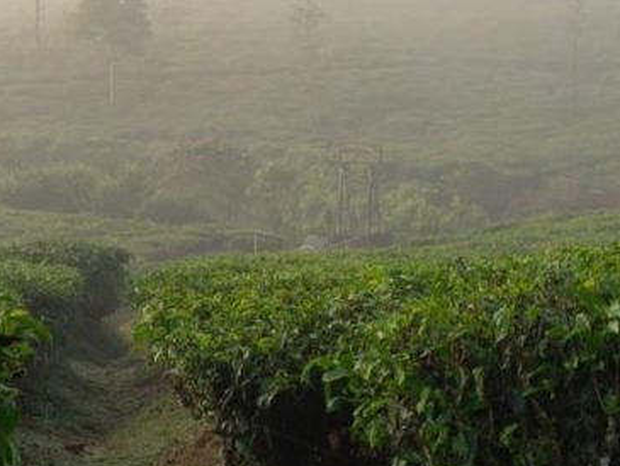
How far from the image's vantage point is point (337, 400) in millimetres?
6098

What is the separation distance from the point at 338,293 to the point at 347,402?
4.11 ft

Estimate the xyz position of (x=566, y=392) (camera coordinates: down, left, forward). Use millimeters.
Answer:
(645, -1038, 5424)

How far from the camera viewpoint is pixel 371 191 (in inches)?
2136

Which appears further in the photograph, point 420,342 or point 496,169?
point 496,169

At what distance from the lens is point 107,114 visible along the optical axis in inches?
2929

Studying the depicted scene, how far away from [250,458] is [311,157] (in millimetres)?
53495

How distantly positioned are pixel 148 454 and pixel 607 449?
308 inches

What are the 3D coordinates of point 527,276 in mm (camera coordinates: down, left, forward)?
(191, -992, 6021)

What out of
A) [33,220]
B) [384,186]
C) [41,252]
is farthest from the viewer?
[384,186]

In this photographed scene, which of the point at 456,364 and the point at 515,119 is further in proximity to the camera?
the point at 515,119

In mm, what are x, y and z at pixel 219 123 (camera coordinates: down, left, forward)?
(-6520, 5357, 73285)

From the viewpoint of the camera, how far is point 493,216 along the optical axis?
5775 cm

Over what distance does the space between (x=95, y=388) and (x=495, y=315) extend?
1308cm

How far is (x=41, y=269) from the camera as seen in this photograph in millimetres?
19316

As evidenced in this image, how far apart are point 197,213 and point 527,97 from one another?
29218 mm

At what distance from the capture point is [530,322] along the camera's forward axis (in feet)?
17.4

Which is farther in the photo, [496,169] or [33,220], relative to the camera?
[496,169]

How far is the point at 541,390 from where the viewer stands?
5306 mm

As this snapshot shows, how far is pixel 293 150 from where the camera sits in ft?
207

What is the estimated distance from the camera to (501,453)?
5.50 m

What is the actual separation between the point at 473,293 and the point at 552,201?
5370cm

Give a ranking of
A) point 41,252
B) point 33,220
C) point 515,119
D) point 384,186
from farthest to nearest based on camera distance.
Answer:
point 515,119
point 384,186
point 33,220
point 41,252
